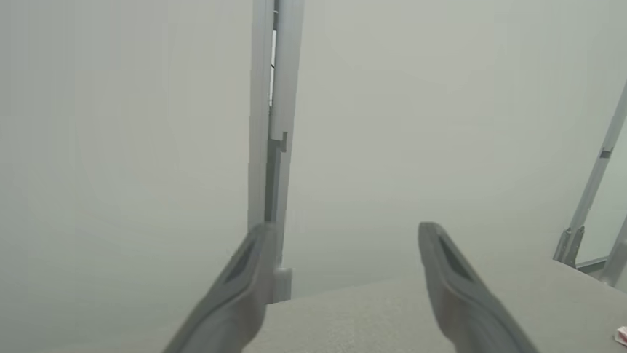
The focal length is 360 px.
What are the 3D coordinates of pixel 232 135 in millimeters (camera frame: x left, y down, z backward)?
(123, -61, -571)

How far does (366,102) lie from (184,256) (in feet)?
1.319

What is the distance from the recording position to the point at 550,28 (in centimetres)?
74.9

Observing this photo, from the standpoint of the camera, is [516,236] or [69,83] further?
[516,236]

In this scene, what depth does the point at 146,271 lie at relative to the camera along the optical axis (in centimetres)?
57.6

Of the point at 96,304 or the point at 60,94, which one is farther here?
the point at 96,304

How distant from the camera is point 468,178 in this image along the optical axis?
0.798m

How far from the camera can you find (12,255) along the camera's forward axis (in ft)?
1.624

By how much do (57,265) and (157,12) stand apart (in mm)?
370

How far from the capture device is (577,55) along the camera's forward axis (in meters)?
0.808

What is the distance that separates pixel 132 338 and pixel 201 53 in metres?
0.368

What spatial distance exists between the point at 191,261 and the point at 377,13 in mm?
509

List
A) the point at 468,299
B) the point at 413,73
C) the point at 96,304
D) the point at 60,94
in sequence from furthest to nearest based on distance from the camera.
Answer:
1. the point at 413,73
2. the point at 96,304
3. the point at 60,94
4. the point at 468,299

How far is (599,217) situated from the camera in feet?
3.266

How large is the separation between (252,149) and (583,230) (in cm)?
106.4

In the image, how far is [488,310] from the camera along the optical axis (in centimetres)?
6.7

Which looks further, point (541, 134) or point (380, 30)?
point (541, 134)

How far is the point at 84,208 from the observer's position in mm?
515

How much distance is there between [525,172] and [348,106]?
0.550 m

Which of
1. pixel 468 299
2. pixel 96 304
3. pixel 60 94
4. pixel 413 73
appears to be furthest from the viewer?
pixel 413 73

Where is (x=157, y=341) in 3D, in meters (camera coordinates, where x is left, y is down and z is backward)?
(0.146, 0.155, -0.335)

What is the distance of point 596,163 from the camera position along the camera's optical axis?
3.211 ft

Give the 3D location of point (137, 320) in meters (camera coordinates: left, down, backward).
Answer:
(0.288, 0.236, -0.592)
